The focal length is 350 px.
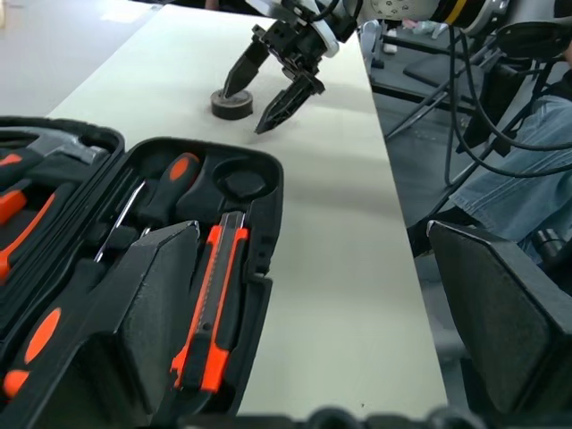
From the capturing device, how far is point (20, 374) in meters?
0.178

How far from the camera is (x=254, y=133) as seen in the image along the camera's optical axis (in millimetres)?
384

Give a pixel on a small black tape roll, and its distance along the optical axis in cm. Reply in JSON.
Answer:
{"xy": [232, 103], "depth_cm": 40.0}

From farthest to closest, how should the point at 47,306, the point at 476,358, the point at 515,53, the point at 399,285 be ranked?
the point at 515,53
the point at 399,285
the point at 47,306
the point at 476,358

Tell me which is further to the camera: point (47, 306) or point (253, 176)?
point (253, 176)

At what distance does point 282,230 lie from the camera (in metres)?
0.299

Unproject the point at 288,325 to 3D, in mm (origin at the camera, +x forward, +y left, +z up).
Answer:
(238, -2, -74)

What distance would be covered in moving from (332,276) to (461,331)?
0.186 m

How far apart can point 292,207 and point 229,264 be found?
0.310 feet

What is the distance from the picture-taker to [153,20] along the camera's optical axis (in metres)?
0.584

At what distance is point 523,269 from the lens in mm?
70

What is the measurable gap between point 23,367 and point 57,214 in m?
0.111

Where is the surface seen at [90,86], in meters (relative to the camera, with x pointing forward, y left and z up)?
(0.407, 0.225, 0.150)

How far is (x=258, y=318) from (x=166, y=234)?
5.45 inches

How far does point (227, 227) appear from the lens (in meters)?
0.268

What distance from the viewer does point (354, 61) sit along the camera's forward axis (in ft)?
1.838

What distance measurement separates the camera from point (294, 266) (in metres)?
0.273

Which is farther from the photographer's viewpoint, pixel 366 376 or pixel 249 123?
pixel 249 123
